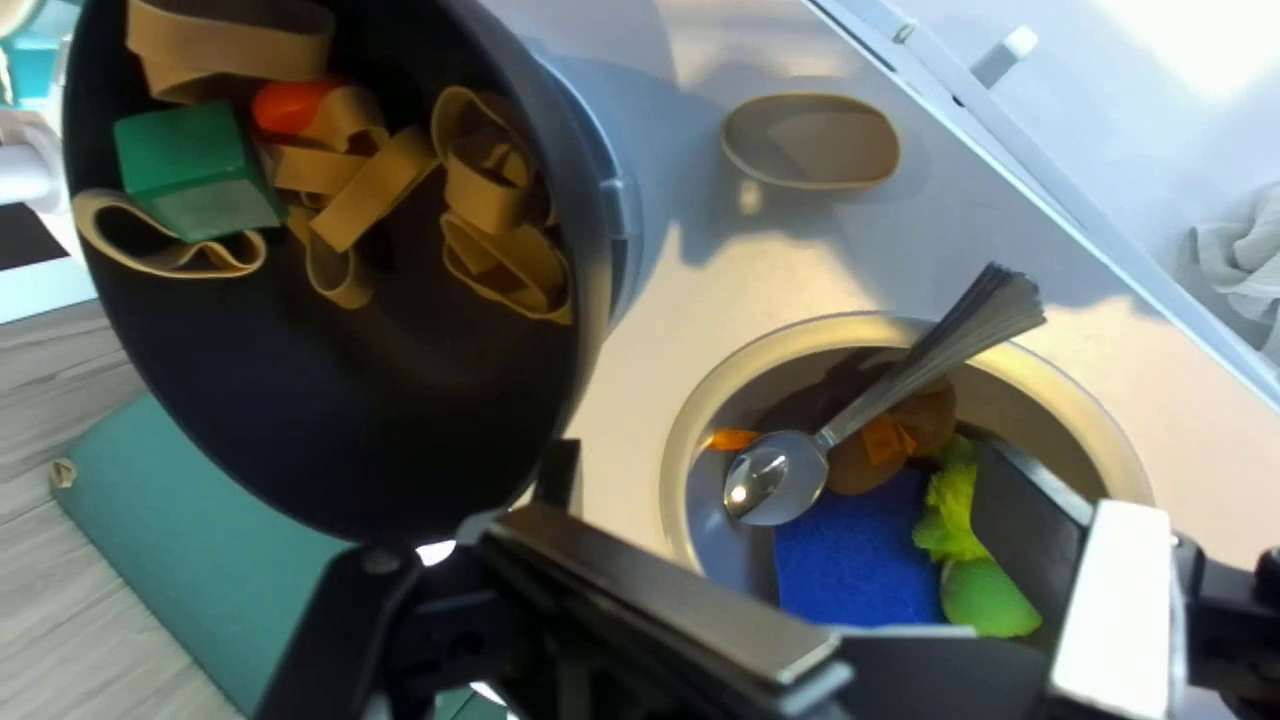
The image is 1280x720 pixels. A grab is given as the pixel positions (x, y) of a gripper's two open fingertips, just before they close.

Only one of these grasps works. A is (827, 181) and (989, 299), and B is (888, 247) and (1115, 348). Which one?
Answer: B

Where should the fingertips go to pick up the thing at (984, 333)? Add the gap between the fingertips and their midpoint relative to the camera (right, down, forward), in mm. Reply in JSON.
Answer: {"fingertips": [[974, 228], [1013, 373]], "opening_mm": 46, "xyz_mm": [101, -18, 212]}

